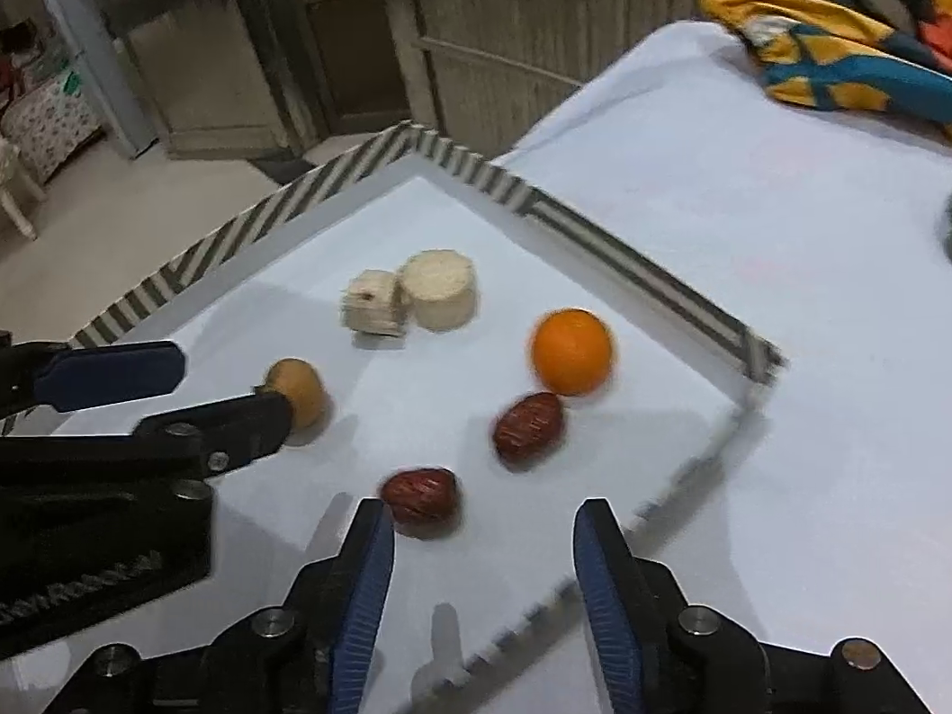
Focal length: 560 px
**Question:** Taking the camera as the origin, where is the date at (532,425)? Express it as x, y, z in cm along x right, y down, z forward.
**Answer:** [2.0, 1.6, 18.5]

